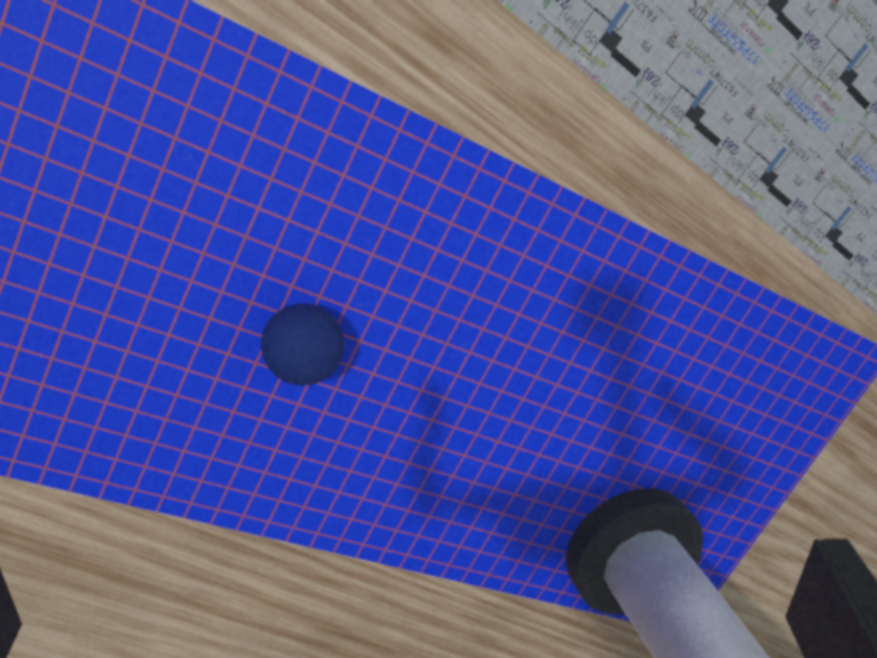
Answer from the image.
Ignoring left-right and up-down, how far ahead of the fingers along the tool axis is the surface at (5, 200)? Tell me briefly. Approx. 25.9 cm.
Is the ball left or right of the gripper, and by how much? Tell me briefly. 4.9 cm left or so.
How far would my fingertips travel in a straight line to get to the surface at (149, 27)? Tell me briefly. 30.1 cm.
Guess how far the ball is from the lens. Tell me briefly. Roughly 38.0 cm from the viewpoint.
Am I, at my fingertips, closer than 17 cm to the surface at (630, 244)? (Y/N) N
